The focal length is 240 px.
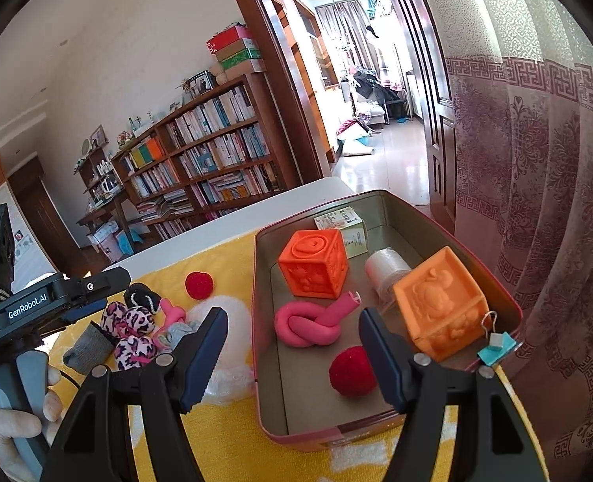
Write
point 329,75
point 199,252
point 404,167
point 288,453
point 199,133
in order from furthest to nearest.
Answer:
point 329,75 → point 404,167 → point 199,133 → point 199,252 → point 288,453

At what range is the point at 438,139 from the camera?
983 mm

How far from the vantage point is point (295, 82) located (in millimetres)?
1257

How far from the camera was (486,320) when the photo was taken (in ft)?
0.332

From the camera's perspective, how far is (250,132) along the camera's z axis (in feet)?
4.401

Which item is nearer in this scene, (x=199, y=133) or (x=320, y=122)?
(x=199, y=133)

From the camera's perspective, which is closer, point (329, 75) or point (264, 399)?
point (264, 399)

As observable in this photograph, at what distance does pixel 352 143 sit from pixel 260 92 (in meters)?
1.923

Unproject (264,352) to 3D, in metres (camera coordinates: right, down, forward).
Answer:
(-0.025, 0.085, 0.169)

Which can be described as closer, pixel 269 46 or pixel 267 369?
pixel 267 369

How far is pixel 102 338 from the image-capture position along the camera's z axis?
25.3cm

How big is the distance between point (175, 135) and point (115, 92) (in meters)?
1.032

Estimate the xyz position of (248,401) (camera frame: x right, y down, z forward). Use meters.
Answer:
(-0.041, 0.138, 0.173)

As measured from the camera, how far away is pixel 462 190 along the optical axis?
60.8 centimetres

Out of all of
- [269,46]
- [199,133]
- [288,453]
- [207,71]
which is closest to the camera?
[288,453]

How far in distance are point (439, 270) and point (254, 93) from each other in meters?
1.338

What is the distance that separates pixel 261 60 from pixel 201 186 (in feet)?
3.337

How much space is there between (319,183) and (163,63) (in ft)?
5.708

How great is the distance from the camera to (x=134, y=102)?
1.492 m

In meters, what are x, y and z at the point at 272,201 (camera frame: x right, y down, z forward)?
(-0.054, -0.090, 0.549)

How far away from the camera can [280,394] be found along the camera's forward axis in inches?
6.52

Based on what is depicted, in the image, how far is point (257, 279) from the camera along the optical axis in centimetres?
22.7

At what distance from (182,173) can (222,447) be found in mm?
1836
